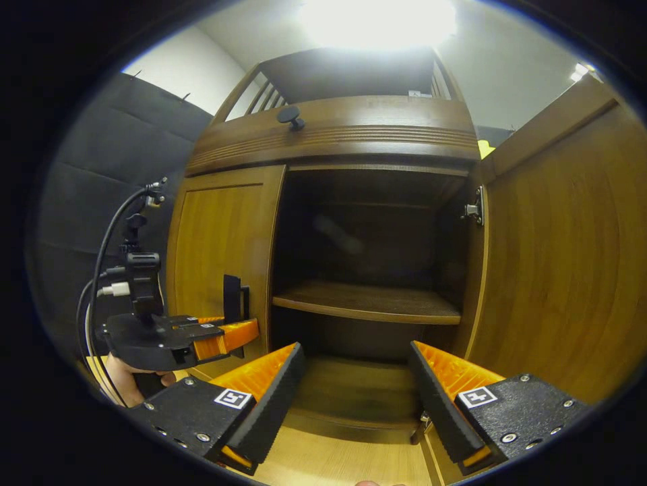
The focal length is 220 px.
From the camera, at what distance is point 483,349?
0.146m

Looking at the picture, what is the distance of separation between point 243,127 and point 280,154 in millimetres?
144

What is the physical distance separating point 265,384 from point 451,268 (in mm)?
332

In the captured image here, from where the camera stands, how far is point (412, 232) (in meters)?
0.536

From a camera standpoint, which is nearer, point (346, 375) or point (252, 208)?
point (252, 208)

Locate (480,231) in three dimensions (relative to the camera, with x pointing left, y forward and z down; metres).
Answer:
(-0.173, 0.193, -0.016)

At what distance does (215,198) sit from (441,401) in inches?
15.84

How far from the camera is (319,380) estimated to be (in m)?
0.444

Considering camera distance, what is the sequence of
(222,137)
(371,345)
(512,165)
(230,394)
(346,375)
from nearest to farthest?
(230,394) → (512,165) → (222,137) → (346,375) → (371,345)

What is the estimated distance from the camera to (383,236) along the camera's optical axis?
22.14 inches

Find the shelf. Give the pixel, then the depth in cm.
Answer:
[370,302], 32.1 cm

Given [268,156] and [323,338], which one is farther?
[323,338]

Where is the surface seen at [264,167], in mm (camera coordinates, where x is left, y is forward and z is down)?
(97, 314, -134)

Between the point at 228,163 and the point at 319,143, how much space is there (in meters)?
0.170

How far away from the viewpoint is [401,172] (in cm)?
26.3

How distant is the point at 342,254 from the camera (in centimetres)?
59.5

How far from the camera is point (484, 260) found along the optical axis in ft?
0.587

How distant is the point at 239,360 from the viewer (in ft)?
0.983
